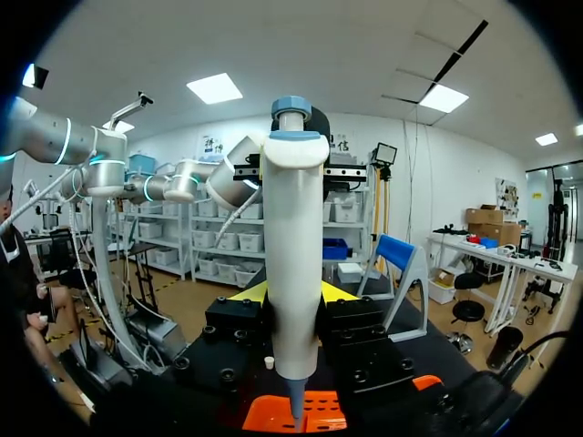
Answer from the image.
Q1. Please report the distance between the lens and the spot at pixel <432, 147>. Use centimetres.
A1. Looks like 252.0 cm.

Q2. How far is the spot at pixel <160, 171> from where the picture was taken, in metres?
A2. Estimated at 2.538 m.

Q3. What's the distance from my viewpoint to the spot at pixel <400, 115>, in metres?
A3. Approximately 2.435 m.

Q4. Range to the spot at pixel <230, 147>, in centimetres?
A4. Estimated at 287.9 cm.

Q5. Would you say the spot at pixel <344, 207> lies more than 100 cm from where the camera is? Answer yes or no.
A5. yes

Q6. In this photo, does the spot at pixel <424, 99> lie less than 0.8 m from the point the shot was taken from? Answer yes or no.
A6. no

